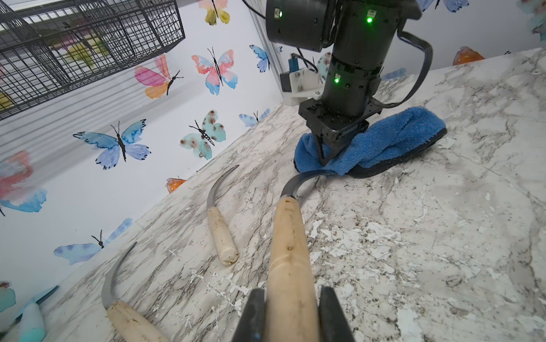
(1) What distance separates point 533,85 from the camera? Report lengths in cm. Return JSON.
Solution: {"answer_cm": 29.2}
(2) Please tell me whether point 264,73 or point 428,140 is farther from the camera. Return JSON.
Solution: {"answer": "point 264,73"}
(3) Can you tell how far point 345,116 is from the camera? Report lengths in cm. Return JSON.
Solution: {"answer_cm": 26.0}
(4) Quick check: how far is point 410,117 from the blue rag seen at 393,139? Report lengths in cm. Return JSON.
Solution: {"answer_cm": 3.5}
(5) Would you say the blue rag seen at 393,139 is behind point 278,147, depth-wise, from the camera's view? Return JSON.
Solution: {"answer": false}
